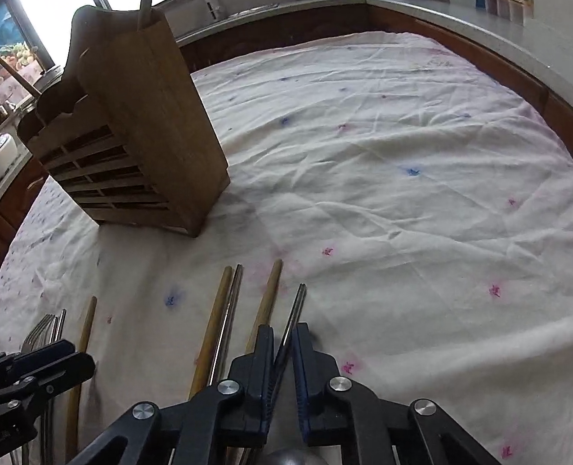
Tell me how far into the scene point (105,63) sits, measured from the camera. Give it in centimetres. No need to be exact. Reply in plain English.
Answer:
Relative to the camera, point (105,63) sits at a depth of 10 centimetres.
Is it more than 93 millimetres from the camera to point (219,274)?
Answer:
Yes.
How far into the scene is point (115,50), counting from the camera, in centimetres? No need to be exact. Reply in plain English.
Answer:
The z-distance from the camera to point (115,50) is 10 centimetres.
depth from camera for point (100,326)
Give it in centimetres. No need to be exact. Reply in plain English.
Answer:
Measured from the camera, point (100,326) is 15 centimetres away.
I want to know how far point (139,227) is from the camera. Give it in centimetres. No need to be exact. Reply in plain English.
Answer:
In camera coordinates, point (139,227) has a depth of 21 centimetres.
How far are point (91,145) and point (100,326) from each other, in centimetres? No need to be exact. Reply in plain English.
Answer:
The 3D distance between point (91,145) and point (100,326) comes to 12 centimetres.
